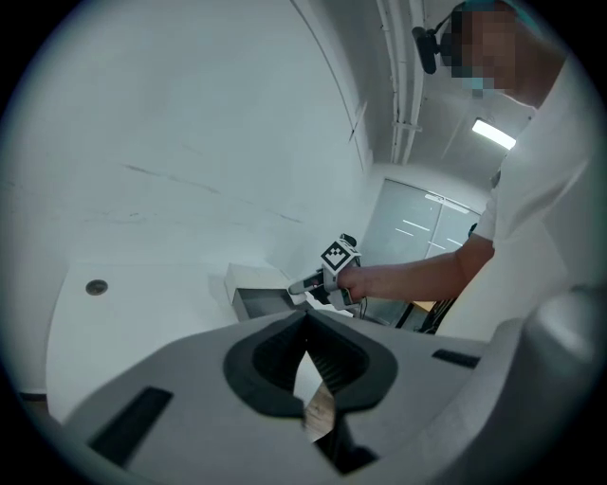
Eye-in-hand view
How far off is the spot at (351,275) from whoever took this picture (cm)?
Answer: Depth: 31 cm.
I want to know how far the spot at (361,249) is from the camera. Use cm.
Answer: About 212 cm from the camera.
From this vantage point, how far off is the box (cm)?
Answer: Estimated at 45 cm.
